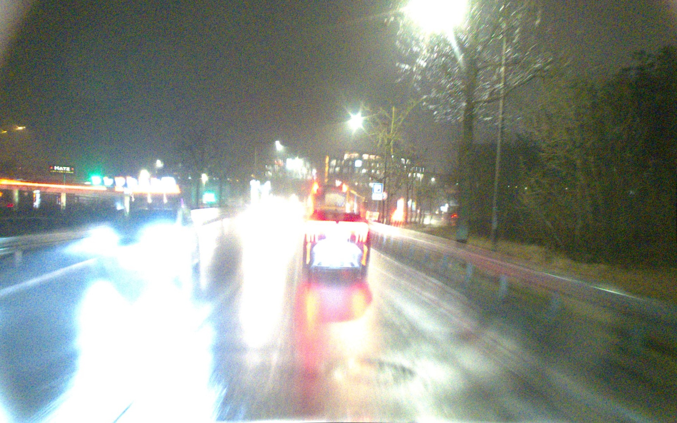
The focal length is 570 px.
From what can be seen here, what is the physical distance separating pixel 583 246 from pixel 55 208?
20.9 m

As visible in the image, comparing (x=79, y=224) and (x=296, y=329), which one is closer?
(x=296, y=329)

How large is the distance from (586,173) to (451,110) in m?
9.74

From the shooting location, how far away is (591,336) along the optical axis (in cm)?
708

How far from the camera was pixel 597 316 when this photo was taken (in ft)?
20.0

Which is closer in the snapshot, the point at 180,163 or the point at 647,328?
the point at 647,328

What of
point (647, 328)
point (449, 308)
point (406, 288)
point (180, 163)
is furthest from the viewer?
point (180, 163)

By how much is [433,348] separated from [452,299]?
3.56 meters

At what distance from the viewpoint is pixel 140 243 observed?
41.8 ft

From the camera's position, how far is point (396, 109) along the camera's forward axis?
26.8 meters

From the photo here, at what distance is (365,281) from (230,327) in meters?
6.41

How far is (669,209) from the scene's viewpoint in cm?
1642

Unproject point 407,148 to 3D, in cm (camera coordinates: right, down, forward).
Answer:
(302, -271, 2720)

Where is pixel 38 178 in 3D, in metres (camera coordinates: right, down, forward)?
(-13.80, -1.27, 25.74)

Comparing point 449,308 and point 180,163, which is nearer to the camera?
point 449,308

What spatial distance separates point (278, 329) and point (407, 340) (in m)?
1.69

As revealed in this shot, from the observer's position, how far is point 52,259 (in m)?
14.1

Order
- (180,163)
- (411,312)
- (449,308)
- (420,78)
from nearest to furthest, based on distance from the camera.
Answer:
(411,312), (449,308), (420,78), (180,163)

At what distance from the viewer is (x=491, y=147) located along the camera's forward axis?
1358 inches

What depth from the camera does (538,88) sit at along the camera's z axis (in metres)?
16.3

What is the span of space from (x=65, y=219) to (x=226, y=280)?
15543 millimetres

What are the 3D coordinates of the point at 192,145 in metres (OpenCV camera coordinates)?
(-9.68, -3.78, 36.30)

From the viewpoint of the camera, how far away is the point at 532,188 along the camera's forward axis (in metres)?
22.2
